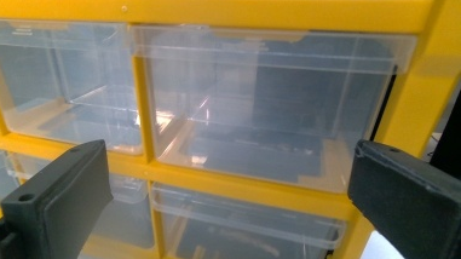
- Say the yellow organizer near 419,12 is blown leftward. Does it drift toward the middle or the edge of the image?
= the middle
- Would a gripper nudging the yellow organizer near 419,12 straight to the image's closest side edge push it left or right?
= right
